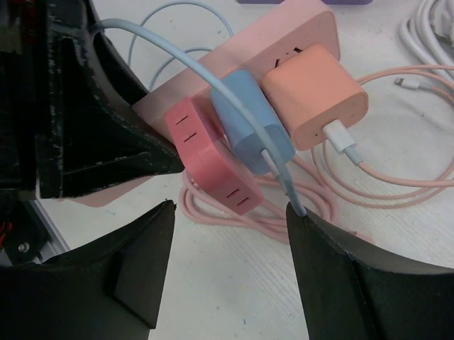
Q: Suppose a check flags an error unless the orange adapter @ [312, 95] sits left of the gripper from the camera's view. Would the check pass?
A: No
Q: A robot computes the horizontal offset from the orange adapter @ [312, 95] to the coral-red adapter @ [209, 159] in image pixels, with x increasing rightward. Is that offset positive or negative?
A: Negative
Q: If you swept your eyes down from the top edge of the picture, which of the coral-red adapter @ [209, 159] or the orange adapter @ [312, 95] would you come to first?
A: The orange adapter
